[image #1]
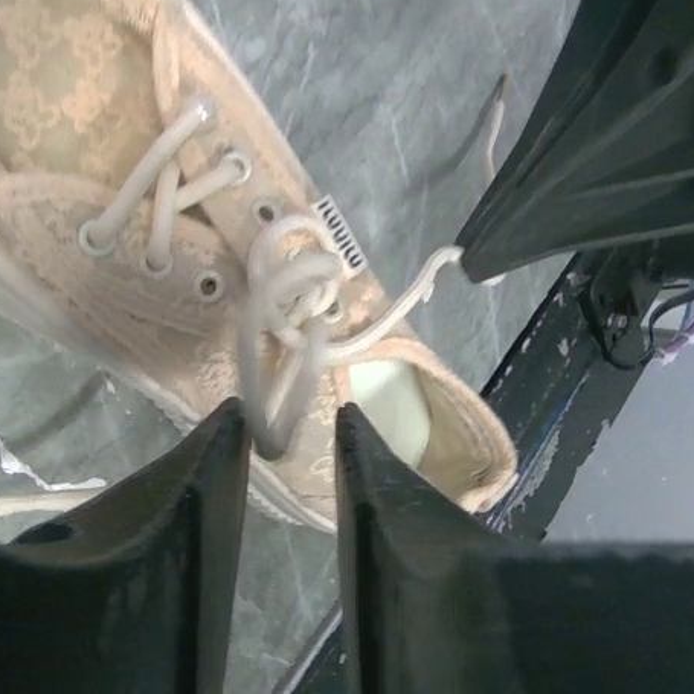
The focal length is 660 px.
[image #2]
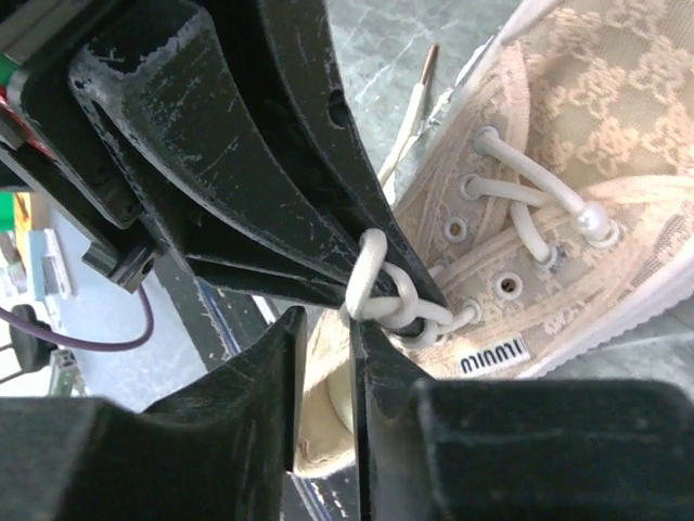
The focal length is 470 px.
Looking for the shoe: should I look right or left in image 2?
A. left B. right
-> B. right
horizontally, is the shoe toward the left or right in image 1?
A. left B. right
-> A. left
